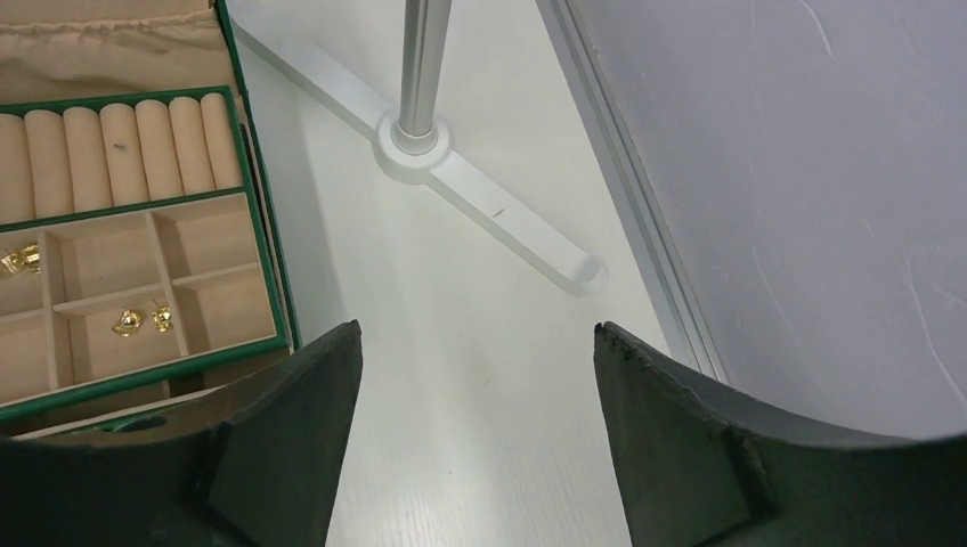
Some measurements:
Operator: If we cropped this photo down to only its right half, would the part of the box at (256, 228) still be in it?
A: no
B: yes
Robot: A
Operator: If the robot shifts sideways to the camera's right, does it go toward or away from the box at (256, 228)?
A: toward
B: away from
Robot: B
